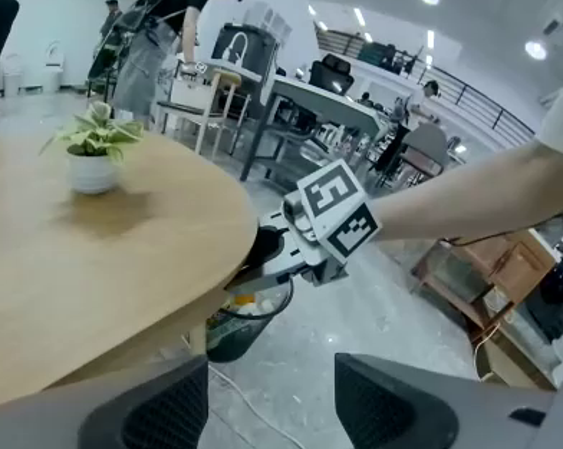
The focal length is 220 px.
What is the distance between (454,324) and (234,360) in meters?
1.412

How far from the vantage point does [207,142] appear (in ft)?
6.952

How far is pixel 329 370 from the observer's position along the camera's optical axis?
23.41 inches

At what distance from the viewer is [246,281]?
0.233m

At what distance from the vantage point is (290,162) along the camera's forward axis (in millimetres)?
1861

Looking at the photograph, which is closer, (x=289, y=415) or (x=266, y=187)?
(x=289, y=415)

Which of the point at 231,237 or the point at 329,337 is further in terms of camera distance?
the point at 329,337

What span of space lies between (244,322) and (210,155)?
5.769 ft

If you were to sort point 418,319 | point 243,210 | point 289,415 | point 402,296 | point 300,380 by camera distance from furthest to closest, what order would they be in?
point 402,296 → point 418,319 → point 300,380 → point 289,415 → point 243,210

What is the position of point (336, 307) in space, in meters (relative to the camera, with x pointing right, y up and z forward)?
(0.240, -0.351, 0.863)

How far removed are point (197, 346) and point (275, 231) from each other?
0.319 metres

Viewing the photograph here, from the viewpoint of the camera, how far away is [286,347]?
2.005 ft

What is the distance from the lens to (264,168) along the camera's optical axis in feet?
6.993

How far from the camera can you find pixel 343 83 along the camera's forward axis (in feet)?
7.297

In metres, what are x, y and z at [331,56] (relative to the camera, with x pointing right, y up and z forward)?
(0.572, 1.919, 2.159)

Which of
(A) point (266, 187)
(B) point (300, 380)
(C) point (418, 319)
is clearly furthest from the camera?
(A) point (266, 187)

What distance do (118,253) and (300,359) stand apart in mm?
637

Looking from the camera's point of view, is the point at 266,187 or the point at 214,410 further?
the point at 266,187

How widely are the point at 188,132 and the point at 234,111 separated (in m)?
0.536

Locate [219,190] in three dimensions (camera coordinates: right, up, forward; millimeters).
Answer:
(-85, 49, 291)

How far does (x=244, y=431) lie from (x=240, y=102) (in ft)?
8.067

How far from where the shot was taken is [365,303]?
0.964 metres

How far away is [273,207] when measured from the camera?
1.451 m
